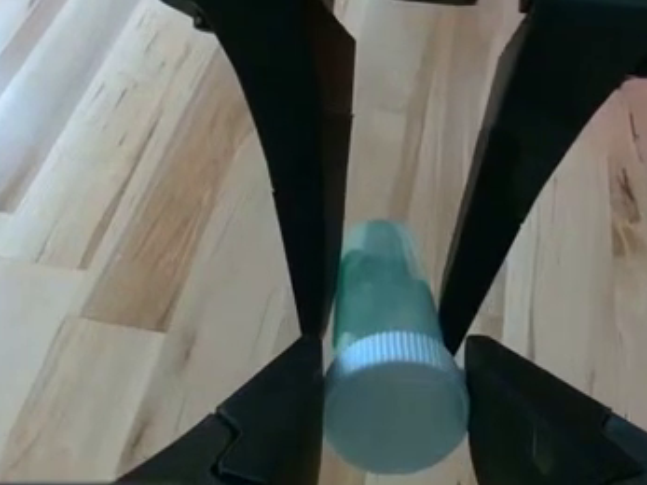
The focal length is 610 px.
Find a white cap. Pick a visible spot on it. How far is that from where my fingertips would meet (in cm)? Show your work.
Where the fingertips would meet: pixel (401, 367), depth ≈ 11.0 cm
White cap: pixel (398, 398), depth ≈ 9.9 cm
Ahead = object depth − fingertip depth = 9.9 − 11.0 = -1.1 cm
Right of the fingertips ≈ -0.2 cm
Down from the fingertips ≈ 0.3 cm
Straight-line distance = √(ahead² + right² + down²) = √((-1.1)² + (-0.2)² + 0.3²) = 1.2 cm
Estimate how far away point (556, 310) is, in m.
0.25
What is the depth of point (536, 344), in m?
0.24
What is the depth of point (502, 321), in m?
0.25
